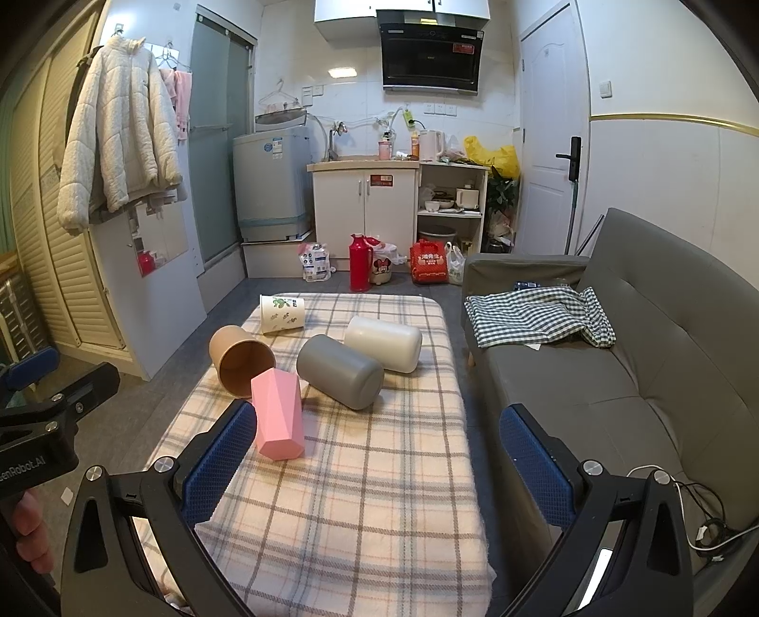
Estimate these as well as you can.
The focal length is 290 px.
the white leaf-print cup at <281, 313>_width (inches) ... 3.2
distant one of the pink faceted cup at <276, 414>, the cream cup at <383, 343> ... cream cup
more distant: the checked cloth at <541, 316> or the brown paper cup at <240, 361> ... checked cloth
